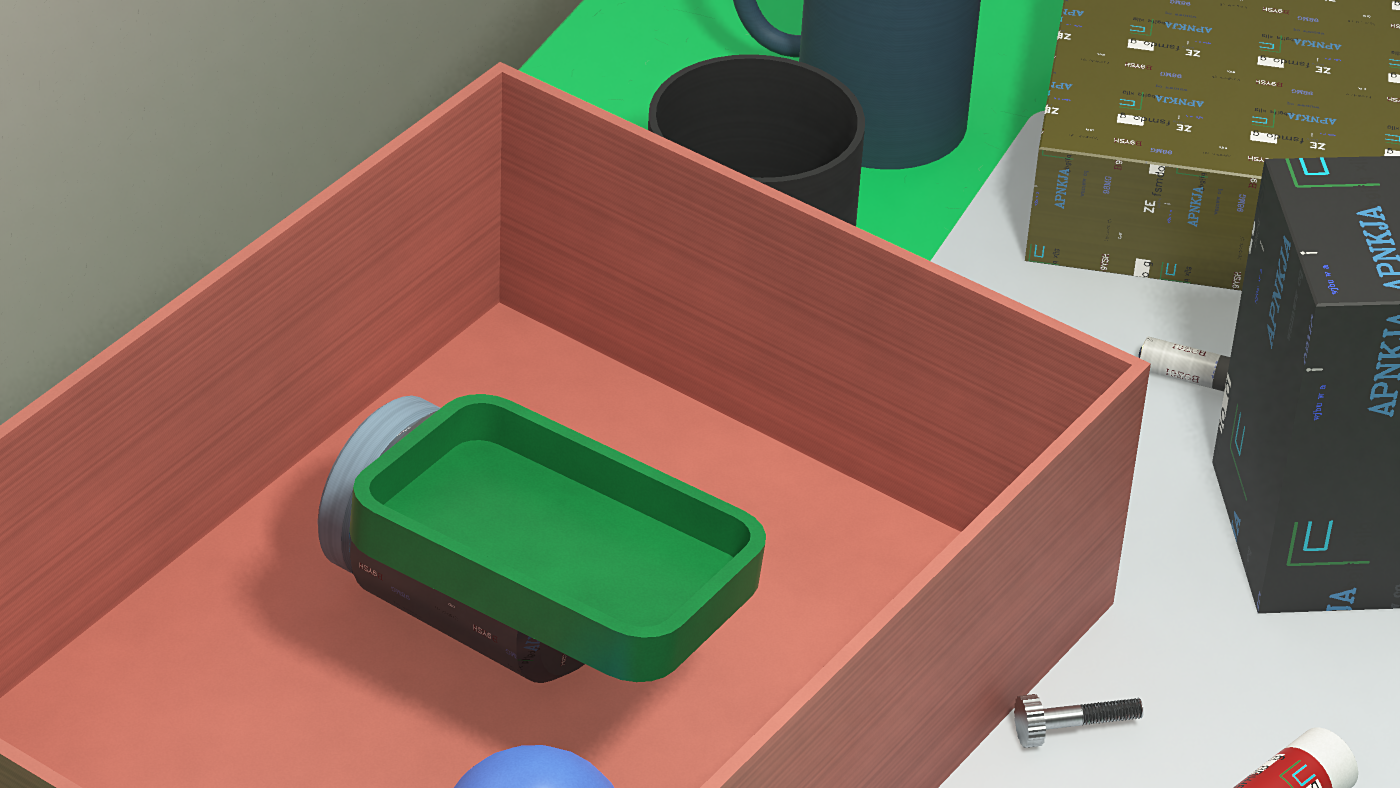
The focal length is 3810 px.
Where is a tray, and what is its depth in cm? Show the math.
Position in the image: (558, 536)
Endpoints: (388, 450), (727, 618)
Size in pixels = sqrt((727 - 388)**2 + (618 - 450)**2) = 378 px
Real size ~ 13.7 cm
Distance = focal length * real size / size in pixels = 3810 * 13.7 / 378 = 138.1 cm
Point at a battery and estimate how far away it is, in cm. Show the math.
Position in the image: (1185, 363)
Endpoints: (1139, 351), (1226, 374)
Size in pixels = sqrt((1226 - 1139)**2 + (374 - 351)**2) = 90 px
Real size ~ 3.7 cm
Distance = focal length * real size / size in pixels = 3810 * 3.7 / 90 = 156.6 cm
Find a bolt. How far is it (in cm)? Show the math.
Position in the image: (1067, 716)
Endpoints: (1015, 722), (1142, 706)
Size in pixels = sqrt((1142 - 1015)**2 + (722 - 706)**2) = 128 px
Real size ~ 4.9 cm
Distance = focal length * real size / size in pixels = 3810 * 4.9 / 128 = 145.9 cm
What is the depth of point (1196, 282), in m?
1.615
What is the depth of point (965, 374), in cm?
143.9
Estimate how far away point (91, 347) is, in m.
1.902
